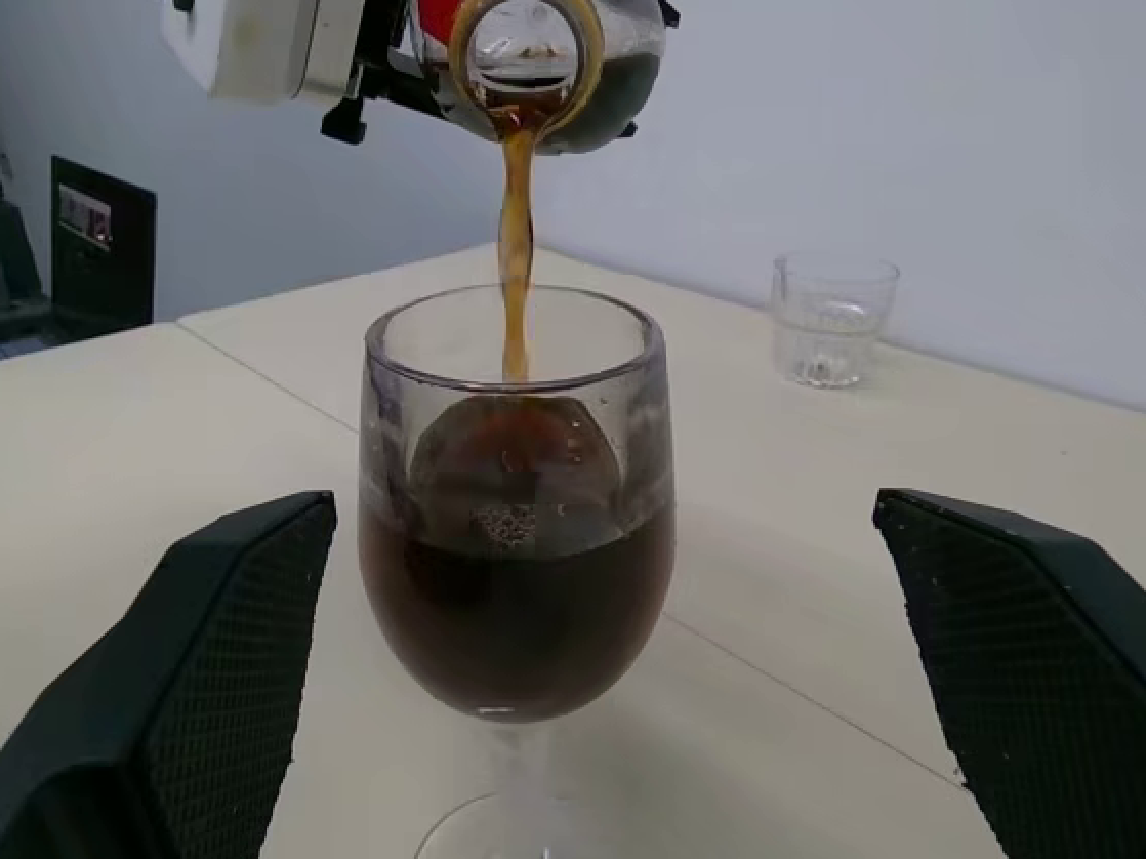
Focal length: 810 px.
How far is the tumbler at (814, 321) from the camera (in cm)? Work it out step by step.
True size: about 7.0 cm
Opposite edges: (774, 317), (882, 329)
Apparent size = sqrt((882 - 774)^2 + (329 - 317)^2) = 109 px
Distance from the camera = focal length * true size / apparent size = 810 * 7.0 / 109 = 52.0 cm
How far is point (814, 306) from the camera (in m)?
0.541
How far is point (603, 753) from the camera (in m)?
0.274
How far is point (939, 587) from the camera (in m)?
0.089
